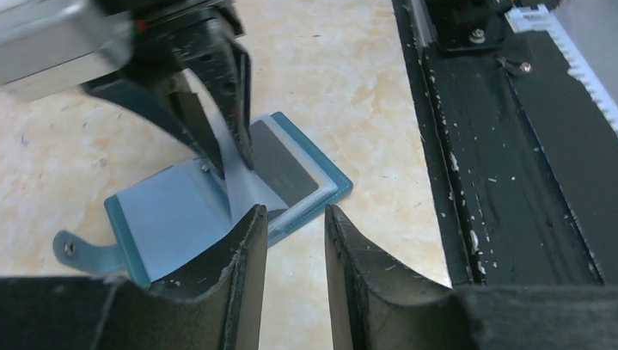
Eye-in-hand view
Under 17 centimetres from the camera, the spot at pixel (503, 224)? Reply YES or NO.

NO

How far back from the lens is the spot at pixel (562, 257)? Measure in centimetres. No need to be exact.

about 22 centimetres

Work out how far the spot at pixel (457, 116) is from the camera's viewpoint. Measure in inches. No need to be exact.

about 12 inches

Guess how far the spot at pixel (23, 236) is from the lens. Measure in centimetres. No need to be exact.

about 27 centimetres

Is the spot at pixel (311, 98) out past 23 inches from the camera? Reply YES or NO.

NO

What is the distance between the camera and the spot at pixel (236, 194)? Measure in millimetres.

about 254 millimetres

